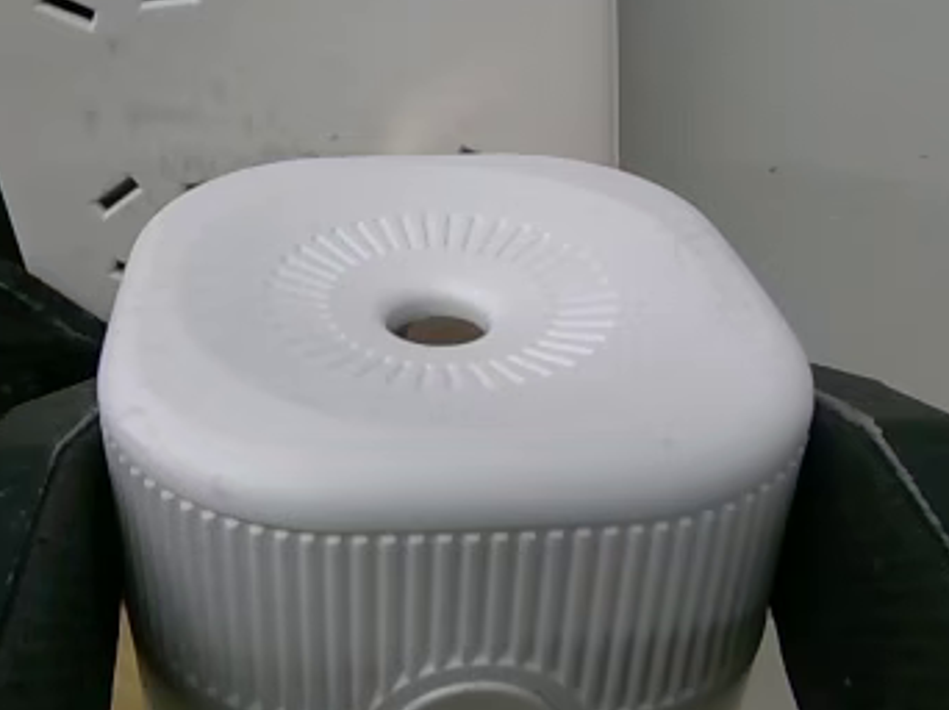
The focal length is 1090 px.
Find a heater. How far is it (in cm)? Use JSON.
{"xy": [459, 453], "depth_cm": 7.2}
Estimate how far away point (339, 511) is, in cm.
7.1
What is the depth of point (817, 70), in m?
0.15
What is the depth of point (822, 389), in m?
0.09
